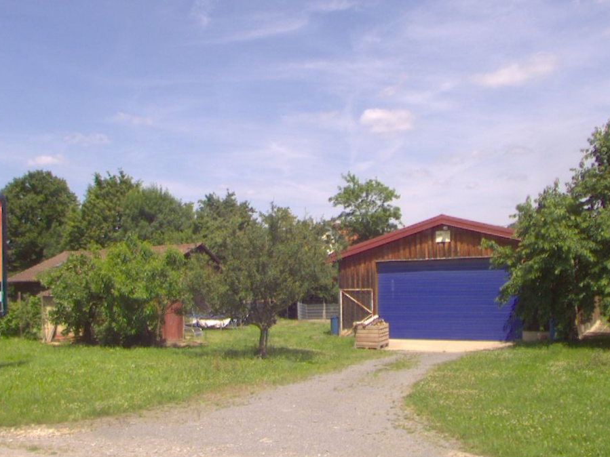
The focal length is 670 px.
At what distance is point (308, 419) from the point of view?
10397 millimetres

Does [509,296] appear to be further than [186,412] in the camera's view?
Yes

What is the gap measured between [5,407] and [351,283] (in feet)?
66.4

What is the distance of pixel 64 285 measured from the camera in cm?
2085

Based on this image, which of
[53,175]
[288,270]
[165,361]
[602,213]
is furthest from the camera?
[53,175]

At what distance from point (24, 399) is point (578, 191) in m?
17.2

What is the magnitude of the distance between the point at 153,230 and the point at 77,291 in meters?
30.9

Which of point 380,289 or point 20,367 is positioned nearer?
point 20,367

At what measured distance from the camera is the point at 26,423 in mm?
9883

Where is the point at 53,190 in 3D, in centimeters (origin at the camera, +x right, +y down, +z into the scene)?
(-2384, -341, 6256)

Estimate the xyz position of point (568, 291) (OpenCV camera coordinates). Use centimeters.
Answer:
(834, 198, 2165)

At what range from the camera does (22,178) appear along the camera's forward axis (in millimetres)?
61158

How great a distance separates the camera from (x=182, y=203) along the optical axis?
5584 cm

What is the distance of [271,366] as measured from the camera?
57.5 feet

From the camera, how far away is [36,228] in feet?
187

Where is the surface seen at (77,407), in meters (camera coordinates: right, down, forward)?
(-3.89, 2.92, 10.91)

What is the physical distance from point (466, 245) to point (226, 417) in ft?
61.1

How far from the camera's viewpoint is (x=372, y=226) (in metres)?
59.9

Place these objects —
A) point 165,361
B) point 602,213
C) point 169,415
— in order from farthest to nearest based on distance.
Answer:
1. point 602,213
2. point 165,361
3. point 169,415

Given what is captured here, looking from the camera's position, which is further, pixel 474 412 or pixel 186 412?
pixel 186 412

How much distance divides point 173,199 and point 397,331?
31647 mm

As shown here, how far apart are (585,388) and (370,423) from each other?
4.45 m

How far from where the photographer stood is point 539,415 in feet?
30.8
